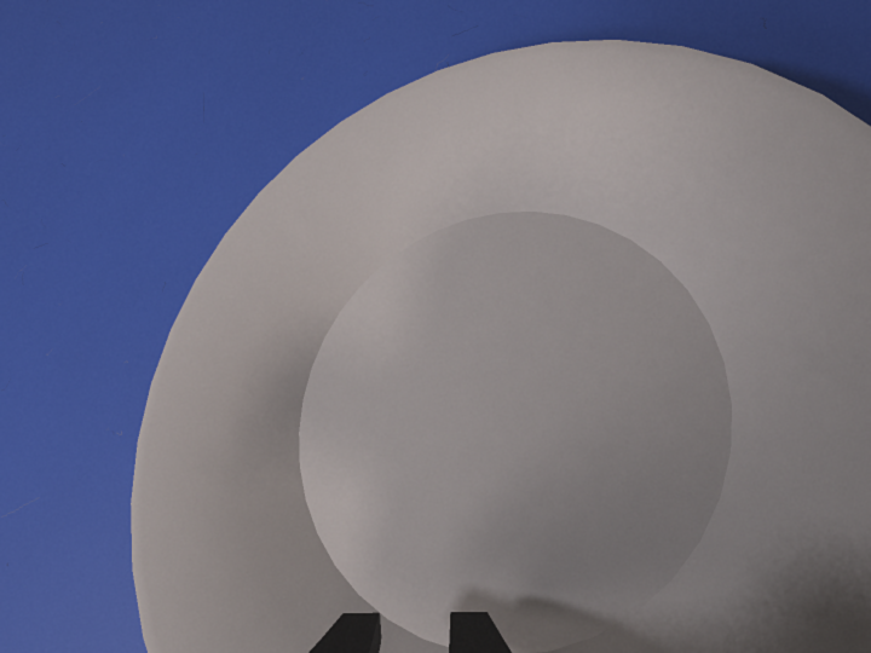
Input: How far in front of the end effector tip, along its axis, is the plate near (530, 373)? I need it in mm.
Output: 25 mm
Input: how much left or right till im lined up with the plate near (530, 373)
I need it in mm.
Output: right: 21 mm
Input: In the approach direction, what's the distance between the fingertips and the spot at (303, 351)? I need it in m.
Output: 0.045 m
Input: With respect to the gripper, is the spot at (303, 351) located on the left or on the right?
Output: left
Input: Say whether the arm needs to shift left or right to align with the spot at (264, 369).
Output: left
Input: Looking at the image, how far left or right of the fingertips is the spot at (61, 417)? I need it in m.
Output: left: 0.112 m
